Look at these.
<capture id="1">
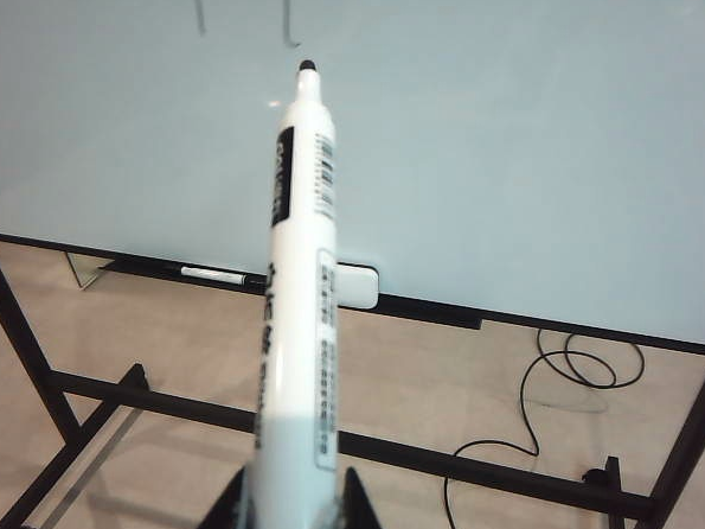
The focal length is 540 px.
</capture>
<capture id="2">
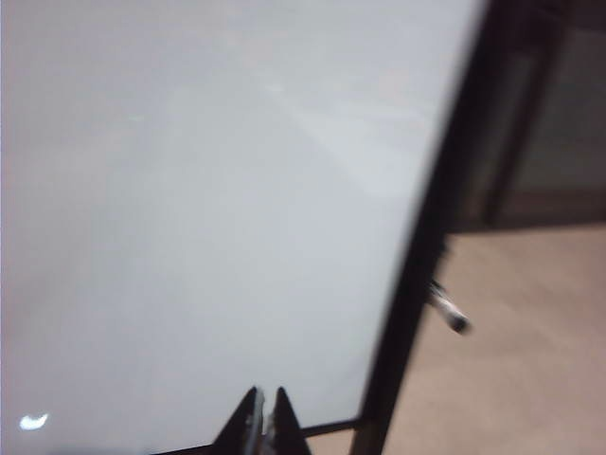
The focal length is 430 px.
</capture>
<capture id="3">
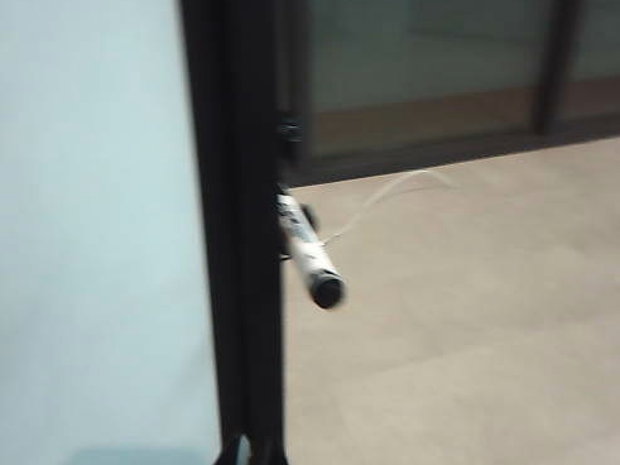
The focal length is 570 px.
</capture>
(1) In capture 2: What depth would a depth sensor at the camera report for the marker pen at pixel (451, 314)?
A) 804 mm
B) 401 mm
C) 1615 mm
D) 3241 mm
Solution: B)
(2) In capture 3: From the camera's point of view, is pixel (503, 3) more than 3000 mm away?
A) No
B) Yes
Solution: A)
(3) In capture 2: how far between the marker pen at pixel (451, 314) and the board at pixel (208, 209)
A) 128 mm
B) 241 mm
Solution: B)
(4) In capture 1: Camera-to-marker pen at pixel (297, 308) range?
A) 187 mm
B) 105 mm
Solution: B)
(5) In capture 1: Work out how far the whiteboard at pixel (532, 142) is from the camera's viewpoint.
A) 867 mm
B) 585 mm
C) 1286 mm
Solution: B)
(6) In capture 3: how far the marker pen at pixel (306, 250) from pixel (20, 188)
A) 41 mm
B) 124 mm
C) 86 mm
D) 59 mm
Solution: B)
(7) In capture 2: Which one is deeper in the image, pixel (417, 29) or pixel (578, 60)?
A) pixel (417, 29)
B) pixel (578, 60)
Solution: B)
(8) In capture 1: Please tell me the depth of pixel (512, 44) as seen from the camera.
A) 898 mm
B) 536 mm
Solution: B)
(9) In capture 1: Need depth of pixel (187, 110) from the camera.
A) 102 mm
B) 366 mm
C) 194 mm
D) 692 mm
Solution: D)
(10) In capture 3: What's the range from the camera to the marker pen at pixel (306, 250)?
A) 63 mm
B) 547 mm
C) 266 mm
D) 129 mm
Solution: C)
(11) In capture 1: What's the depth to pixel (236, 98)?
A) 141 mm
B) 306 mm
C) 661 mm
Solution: C)
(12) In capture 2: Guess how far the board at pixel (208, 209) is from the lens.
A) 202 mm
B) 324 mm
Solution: B)
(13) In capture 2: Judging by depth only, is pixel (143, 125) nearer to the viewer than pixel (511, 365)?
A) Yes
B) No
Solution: A)
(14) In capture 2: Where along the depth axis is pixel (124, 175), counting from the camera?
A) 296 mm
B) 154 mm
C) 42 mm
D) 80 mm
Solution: A)
